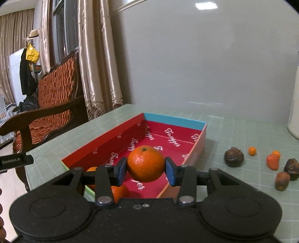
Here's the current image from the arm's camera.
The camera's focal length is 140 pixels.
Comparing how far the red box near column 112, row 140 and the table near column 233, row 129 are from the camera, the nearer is the red box.
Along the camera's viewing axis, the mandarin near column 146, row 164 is 4.5 inches out.
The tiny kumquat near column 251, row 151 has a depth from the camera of 8.8 inches.
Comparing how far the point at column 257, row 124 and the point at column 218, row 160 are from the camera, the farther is the point at column 257, row 124.
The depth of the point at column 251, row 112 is 15.6 inches.
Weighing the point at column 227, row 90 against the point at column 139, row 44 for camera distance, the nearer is the point at column 227, row 90.
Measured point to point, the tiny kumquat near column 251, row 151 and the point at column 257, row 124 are 7.1 inches apart.
